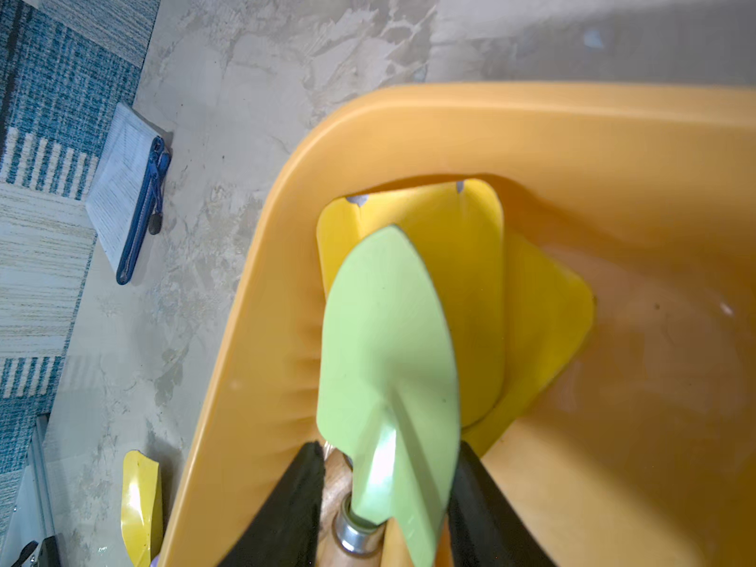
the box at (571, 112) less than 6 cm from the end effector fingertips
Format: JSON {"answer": false}
